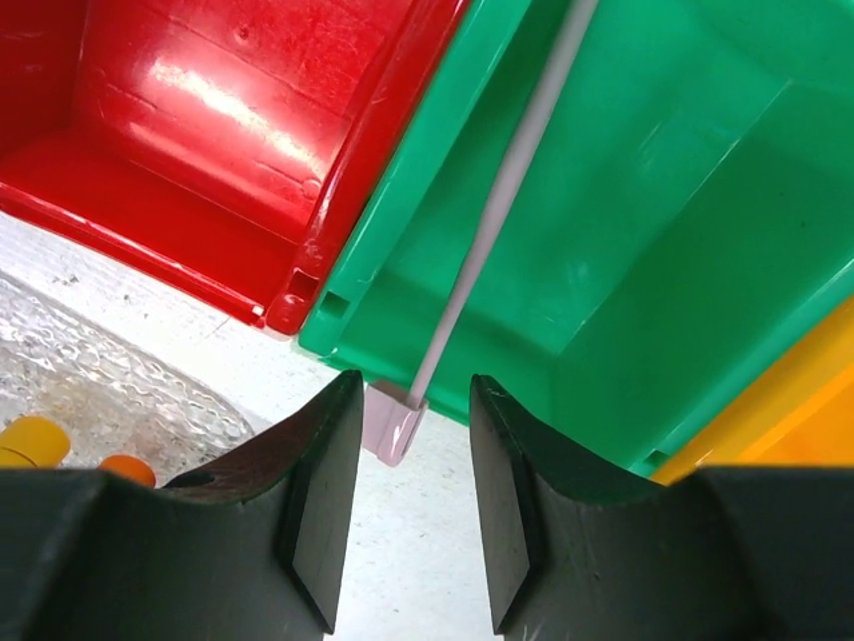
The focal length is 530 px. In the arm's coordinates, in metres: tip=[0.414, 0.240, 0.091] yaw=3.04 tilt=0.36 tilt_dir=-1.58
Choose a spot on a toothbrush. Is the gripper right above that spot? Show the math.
Toothbrush: pixel (501, 200)
Where the gripper would land: (423, 269)
Offset right in the image: about 0.026 m
Offset up in the image: about 0.040 m
Image right, in the arm's axes = (cos(yaw), sin(yaw)) = (cos(3.04), sin(3.04)) = (-0.995, 0.101)
Image up, in the arm's axes = (-sin(yaw), cos(yaw)) = (-0.101, -0.995)
Move = offset right * image right + offset up * image up = 0.026 * (-0.995, 0.101) + 0.040 * (-0.101, -0.995) = (-0.030, -0.037) m
Target = tip + move = (0.414, 0.240) + (-0.030, -0.037) = (0.384, 0.203) m
Distance to move = sqrt((-0.030)^2 + (-0.037)^2) = 0.048 m
Lined up (within 0.02 m)? 0.048 >= 0.02, so no
